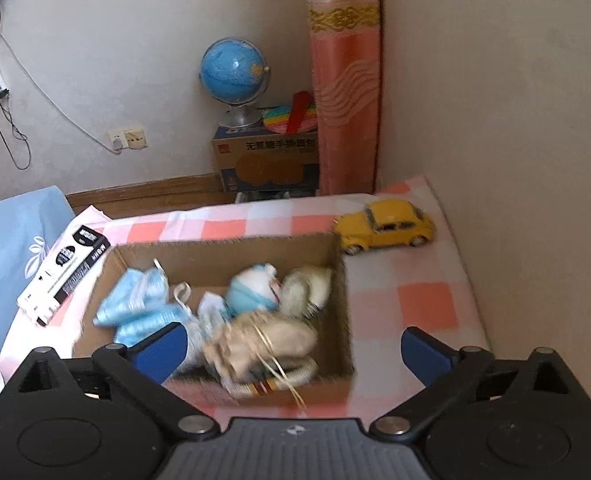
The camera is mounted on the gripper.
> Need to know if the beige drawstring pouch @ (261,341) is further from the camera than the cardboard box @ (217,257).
no
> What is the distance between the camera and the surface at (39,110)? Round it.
~103 centimeters
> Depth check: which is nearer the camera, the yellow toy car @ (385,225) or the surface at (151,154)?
the yellow toy car @ (385,225)
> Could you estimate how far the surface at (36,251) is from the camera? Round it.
~66 centimeters
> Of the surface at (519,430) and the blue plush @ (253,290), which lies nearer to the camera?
the surface at (519,430)
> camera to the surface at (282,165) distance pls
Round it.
~101 centimeters
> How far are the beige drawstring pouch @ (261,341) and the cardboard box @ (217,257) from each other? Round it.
~12 centimeters
